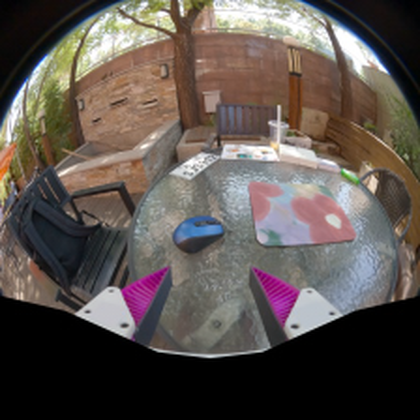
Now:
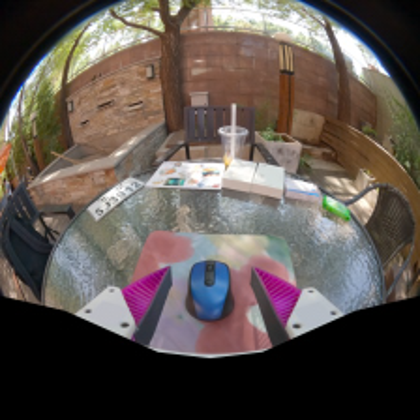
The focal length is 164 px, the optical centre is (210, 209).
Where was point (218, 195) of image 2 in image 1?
[278, 166]
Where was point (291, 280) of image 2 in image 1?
[338, 205]
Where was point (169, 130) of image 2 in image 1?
[184, 127]
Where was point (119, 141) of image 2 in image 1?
[133, 138]
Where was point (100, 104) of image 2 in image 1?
[113, 102]
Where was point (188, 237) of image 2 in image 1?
[275, 184]
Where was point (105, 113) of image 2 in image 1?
[118, 111]
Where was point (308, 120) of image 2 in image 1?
[313, 118]
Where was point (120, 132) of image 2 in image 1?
[134, 129]
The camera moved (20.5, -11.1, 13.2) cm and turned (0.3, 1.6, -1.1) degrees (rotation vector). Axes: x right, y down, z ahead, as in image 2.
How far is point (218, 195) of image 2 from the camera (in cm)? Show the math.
In image 1: (278, 166)
Lens distortion: too large to triangulate
Estimated depth ≈ 38.0 cm
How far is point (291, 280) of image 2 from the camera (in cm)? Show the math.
In image 1: (338, 205)
Lens distortion: too large to triangulate
Estimated depth ≈ 21.3 cm
